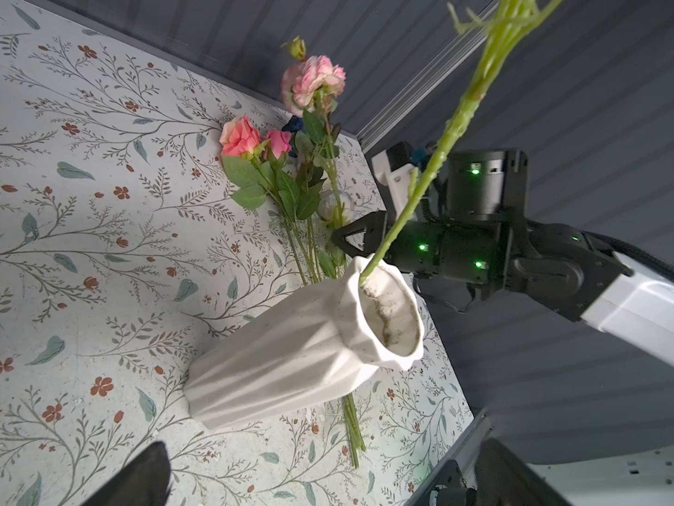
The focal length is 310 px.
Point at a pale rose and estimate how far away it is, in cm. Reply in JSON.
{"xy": [240, 138], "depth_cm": 45.9}
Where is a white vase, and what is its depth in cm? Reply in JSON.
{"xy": [299, 357], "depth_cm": 19.9}
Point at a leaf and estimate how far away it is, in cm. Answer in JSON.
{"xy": [55, 343], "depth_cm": 26.8}
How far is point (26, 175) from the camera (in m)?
0.301
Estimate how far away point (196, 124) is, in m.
0.475
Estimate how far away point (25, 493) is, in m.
0.225
